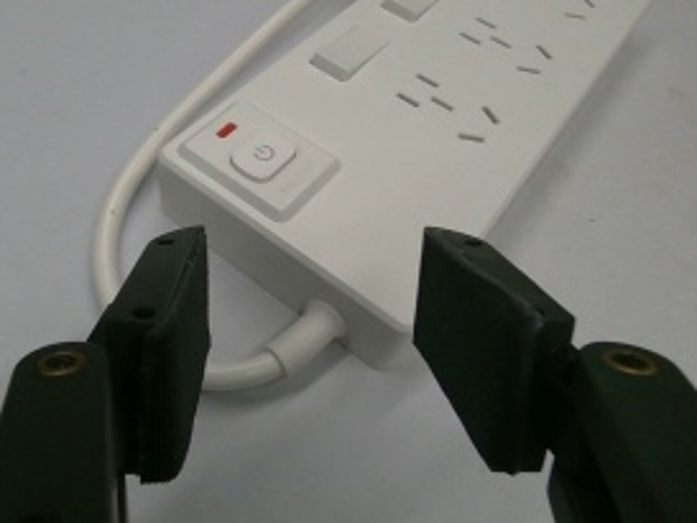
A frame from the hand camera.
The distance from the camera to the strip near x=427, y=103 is 0.18 meters.
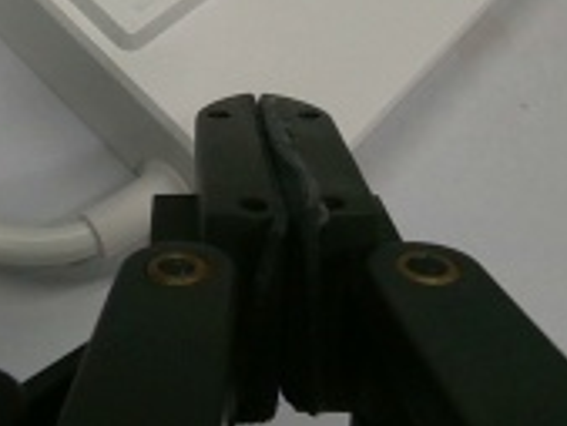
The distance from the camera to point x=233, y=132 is 0.10 meters.
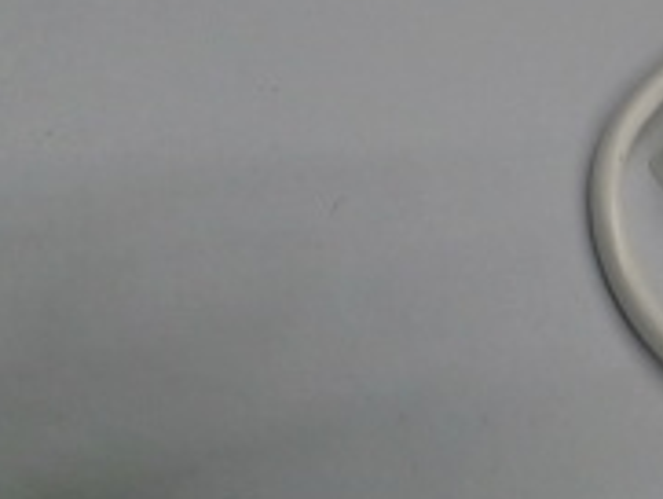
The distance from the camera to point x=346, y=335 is 0.16 meters.
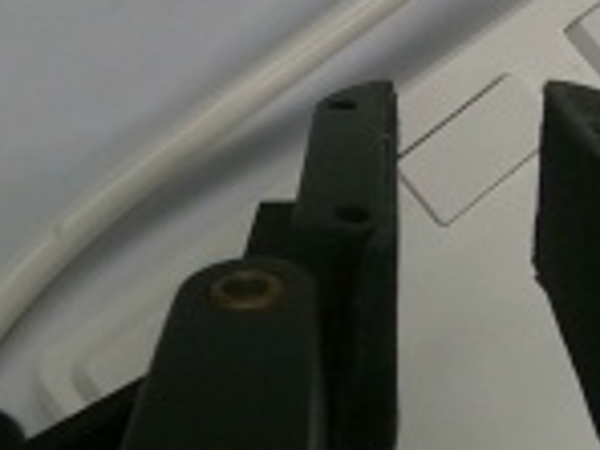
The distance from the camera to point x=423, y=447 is 0.13 meters.
